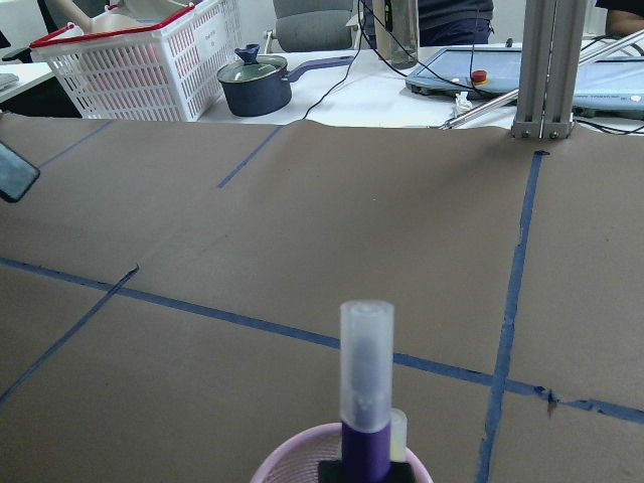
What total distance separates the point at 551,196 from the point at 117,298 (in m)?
0.49

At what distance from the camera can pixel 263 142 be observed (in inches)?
29.54

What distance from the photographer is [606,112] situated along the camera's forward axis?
0.80 meters

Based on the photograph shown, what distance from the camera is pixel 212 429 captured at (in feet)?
1.18

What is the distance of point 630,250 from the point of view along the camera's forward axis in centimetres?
42.8

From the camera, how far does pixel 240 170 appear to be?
686 millimetres

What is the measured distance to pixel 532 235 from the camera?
466 mm

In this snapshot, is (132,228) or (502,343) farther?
(132,228)

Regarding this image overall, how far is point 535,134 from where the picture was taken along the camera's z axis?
59.3cm

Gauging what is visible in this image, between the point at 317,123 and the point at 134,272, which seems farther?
the point at 317,123

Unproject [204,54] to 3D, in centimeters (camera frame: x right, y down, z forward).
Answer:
(-28.6, -44.7, 112.3)

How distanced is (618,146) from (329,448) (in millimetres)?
501

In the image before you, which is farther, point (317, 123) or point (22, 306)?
point (317, 123)

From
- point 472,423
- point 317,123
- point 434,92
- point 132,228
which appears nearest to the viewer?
point 472,423

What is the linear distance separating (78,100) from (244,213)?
0.75 meters

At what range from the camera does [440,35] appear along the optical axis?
1357 mm

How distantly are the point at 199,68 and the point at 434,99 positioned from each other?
1.817 ft

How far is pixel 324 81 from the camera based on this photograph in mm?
1190

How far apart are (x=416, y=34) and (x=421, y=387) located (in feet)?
3.31

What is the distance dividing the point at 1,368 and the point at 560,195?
1.970 ft

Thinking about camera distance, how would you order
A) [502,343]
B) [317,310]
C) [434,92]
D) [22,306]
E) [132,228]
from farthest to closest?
1. [434,92]
2. [132,228]
3. [22,306]
4. [317,310]
5. [502,343]

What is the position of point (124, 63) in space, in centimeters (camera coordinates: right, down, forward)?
(-43.0, -38.1, 100.6)

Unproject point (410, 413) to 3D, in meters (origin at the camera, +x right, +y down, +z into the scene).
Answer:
(0.063, 0.127, 0.340)
